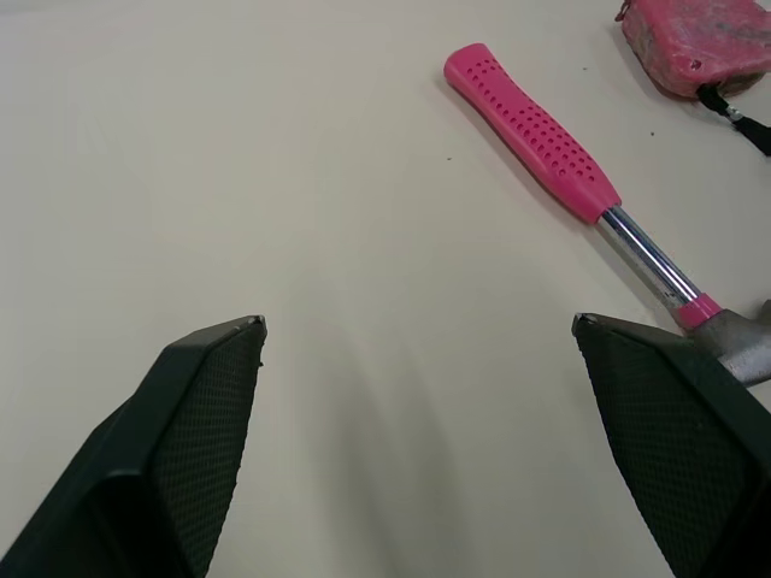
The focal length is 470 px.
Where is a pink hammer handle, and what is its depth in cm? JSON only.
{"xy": [566, 169], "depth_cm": 19.2}
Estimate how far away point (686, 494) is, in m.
0.07
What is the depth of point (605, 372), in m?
0.09
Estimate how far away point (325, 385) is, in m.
0.16
